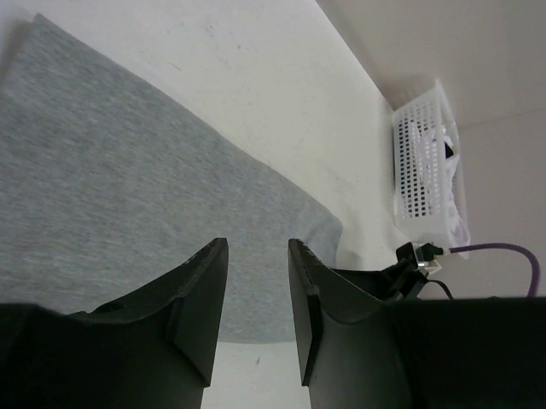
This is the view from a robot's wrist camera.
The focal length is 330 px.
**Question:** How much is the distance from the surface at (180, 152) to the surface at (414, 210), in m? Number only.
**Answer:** 0.526

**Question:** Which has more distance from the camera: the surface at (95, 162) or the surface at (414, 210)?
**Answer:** surface at (414, 210)

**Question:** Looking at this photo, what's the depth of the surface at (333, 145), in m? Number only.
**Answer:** 0.501

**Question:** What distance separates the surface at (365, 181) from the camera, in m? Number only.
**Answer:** 0.584

